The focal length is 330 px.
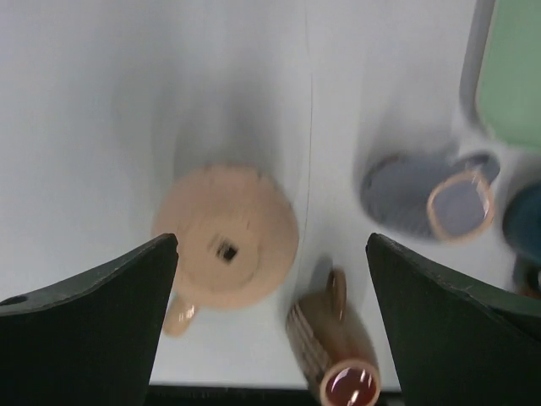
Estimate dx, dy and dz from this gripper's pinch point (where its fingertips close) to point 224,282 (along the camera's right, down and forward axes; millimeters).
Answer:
(-28, 29, 46)

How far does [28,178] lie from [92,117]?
7.2cm

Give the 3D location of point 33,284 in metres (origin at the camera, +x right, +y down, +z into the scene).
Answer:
(-0.202, 0.067, 0.274)

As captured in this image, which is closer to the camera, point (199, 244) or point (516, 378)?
point (516, 378)

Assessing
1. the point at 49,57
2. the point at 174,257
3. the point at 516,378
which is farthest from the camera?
the point at 49,57

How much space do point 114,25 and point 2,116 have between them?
0.111 metres

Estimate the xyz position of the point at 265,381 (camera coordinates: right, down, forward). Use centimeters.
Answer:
(-0.9, 16.4, 30.5)

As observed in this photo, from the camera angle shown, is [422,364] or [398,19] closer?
[422,364]

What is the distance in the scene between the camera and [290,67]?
0.265m

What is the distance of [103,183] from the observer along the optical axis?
267 mm

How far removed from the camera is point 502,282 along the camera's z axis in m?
0.308

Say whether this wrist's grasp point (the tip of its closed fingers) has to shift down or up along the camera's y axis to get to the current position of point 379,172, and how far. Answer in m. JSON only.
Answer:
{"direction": "up", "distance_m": 0.043}

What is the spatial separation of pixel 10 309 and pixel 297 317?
230 millimetres

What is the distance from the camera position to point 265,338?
0.298 meters

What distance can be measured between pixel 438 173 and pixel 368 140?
78 mm

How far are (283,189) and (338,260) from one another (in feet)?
0.262

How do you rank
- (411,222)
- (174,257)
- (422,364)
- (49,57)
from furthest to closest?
(49,57) → (411,222) → (174,257) → (422,364)

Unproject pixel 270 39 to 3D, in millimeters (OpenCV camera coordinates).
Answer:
(-3, -132, 261)

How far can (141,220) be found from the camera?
0.273 metres

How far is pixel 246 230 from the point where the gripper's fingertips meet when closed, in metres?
0.044

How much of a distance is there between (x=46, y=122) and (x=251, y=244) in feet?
0.649

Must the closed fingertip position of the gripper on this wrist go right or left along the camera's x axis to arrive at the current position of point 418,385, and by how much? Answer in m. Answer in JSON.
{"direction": "right", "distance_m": 0.045}

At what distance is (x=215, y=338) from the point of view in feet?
0.965

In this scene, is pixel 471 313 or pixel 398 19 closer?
pixel 471 313

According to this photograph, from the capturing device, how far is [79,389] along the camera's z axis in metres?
0.078

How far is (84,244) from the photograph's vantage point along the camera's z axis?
0.895ft

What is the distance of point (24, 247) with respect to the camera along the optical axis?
26.9cm
